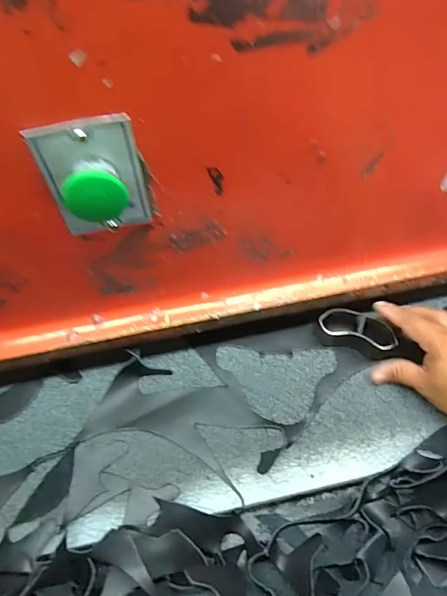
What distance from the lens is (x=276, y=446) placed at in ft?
1.421

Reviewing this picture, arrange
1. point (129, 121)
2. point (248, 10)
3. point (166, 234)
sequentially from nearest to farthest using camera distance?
point (248, 10), point (129, 121), point (166, 234)

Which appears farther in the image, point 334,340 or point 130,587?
point 334,340

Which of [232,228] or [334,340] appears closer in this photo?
[232,228]

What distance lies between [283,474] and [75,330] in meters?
0.244

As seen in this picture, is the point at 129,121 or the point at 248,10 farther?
the point at 129,121

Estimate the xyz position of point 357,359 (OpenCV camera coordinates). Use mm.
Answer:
(146, 67, 473)

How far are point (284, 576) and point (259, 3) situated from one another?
431 millimetres

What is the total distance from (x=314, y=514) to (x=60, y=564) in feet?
0.781

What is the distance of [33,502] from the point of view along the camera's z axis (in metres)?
0.406

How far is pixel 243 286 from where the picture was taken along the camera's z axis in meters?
0.444

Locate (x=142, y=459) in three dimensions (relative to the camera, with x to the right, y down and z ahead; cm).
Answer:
(-8.0, 15.9, 42.7)

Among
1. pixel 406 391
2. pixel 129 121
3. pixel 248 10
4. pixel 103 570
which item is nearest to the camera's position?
pixel 248 10

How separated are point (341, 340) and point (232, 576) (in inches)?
10.06

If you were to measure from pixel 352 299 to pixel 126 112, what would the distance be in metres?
0.297

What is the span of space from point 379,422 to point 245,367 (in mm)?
148

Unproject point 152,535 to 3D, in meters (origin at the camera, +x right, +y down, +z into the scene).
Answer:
(-0.064, 0.214, 0.391)

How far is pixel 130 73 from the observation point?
233 mm

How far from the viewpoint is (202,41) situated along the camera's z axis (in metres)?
0.226

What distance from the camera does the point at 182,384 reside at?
465mm

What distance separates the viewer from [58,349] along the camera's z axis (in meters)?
0.414

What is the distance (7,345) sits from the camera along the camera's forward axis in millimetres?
404

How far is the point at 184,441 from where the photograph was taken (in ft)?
1.424
